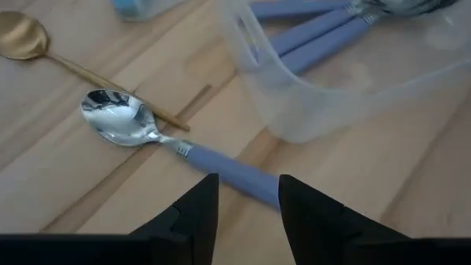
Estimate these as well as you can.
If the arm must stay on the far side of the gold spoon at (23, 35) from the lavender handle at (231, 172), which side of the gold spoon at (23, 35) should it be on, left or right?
Left.

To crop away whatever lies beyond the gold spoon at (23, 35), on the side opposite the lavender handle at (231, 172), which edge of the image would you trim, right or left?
Left.

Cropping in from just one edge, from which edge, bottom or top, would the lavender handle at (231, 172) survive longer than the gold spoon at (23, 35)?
Top.

